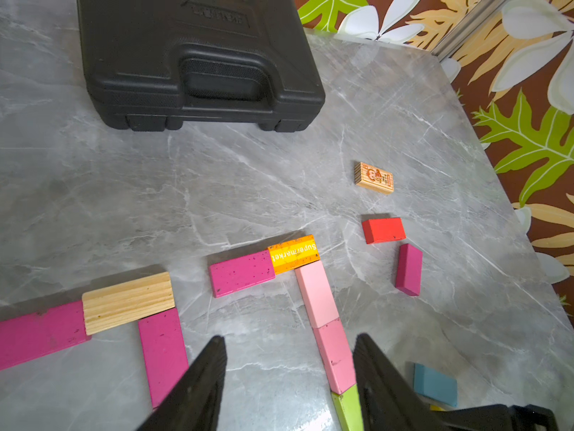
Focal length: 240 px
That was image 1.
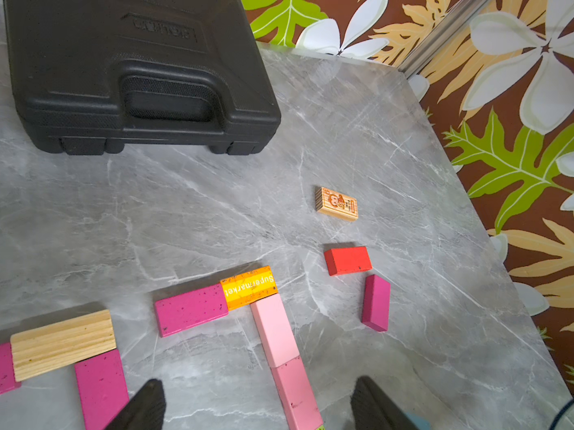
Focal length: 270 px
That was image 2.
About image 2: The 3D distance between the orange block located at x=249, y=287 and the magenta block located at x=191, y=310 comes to 61 millimetres.
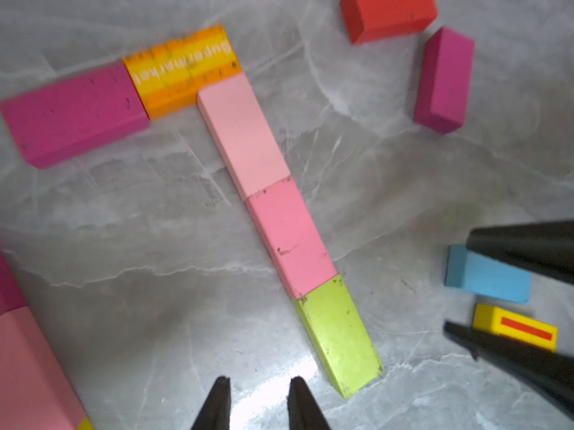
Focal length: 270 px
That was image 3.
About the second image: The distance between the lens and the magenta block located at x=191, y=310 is 237 millimetres.
